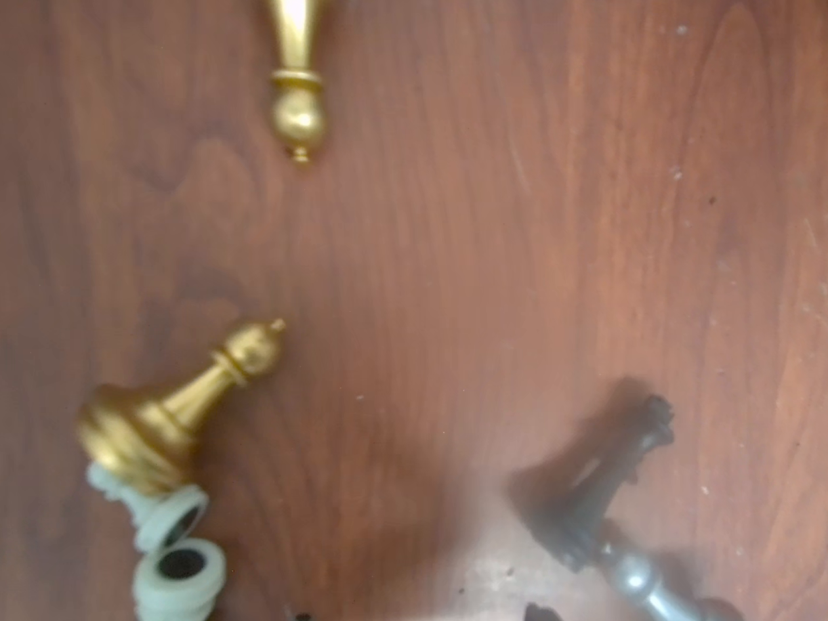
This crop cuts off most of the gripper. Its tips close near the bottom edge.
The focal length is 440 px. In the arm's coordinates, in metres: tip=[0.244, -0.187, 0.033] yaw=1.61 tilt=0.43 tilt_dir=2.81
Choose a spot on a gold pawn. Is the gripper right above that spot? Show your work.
Gold pawn: at (138, 428)
Spot straight below the gripper: (416, 559)
Offset right in the image: about -0.057 m
Offset up in the image: about 0.040 m
Image right, in the arm's axes = (cos(yaw), sin(yaw)) = (cos(1.61), sin(1.61)) = (-0.039, 0.999)
Image up, in the arm's axes = (-sin(yaw), cos(yaw)) = (-0.999, -0.039)
Move = offset right * image right + offset up * image up = -0.057 * (-0.039, 0.999) + 0.040 * (-0.999, -0.039) = (-0.038, -0.059) m
New position = tip + move = (0.244, -0.187) + (-0.038, -0.059) = (0.206, -0.246) m
Length of the move = sqrt((-0.038)^2 + (-0.059)^2) = 0.070 m
Lined up (within 0.02 m)? 0.070 >= 0.02, so no
